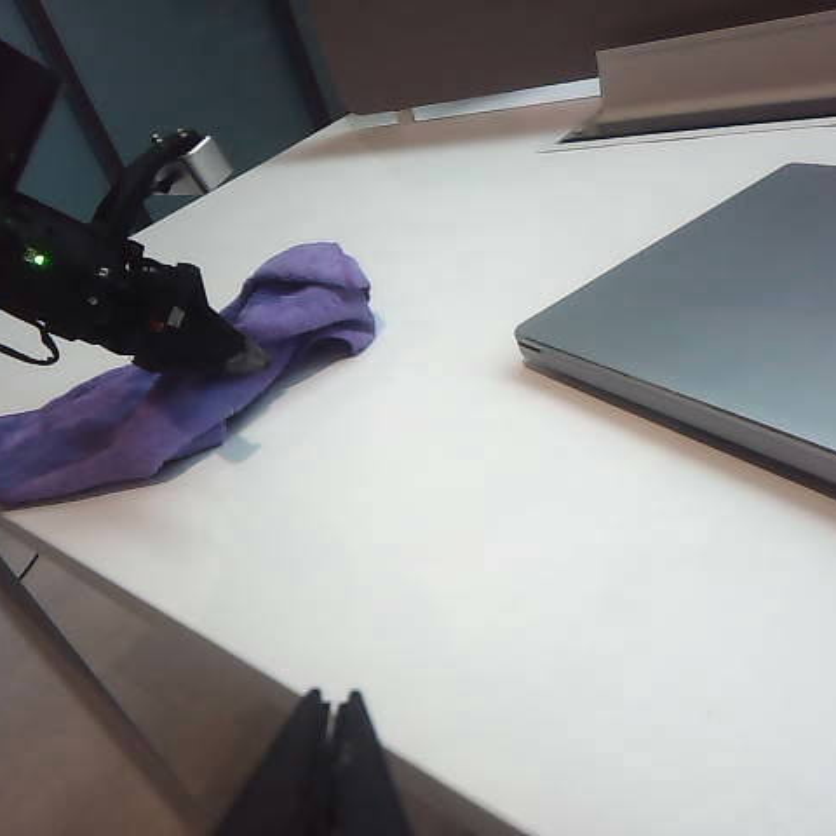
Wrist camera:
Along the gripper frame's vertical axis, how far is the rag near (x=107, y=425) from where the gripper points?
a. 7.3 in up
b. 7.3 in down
b

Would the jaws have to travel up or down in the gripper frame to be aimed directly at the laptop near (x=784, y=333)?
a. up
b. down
b

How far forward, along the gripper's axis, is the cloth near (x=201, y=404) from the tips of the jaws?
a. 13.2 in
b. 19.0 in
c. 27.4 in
a

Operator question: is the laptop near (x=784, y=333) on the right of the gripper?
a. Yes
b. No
a

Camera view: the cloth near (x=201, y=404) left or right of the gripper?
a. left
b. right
a

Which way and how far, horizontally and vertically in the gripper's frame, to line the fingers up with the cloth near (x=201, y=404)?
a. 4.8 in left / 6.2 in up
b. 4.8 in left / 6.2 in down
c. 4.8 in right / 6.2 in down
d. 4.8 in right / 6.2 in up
b

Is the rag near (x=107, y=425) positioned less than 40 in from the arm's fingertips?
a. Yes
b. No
a

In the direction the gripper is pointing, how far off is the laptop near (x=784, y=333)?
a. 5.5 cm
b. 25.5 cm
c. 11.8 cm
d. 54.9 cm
b

